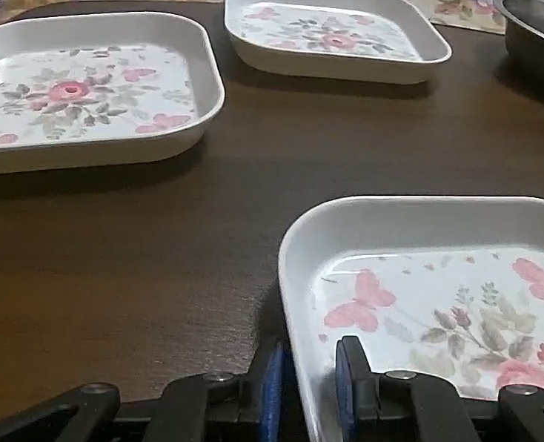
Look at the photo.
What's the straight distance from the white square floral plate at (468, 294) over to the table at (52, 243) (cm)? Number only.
15
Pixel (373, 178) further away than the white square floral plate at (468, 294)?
yes
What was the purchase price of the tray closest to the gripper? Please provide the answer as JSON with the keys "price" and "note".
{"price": null, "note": "The purchase price cannot be determined from the photo."}
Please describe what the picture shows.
The picture shows white trays with floral and butterfly designs on a dark brown wooden surface, with the black jaws of a gripper visible at the bottom edge.
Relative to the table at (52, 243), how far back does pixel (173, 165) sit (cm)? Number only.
4
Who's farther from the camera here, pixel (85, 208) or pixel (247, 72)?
pixel (247, 72)
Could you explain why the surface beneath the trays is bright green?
The surface beneath the trays is dark brown rather than bright green.
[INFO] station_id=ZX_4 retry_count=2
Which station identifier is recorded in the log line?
The recorded station identifier is ZX_4.
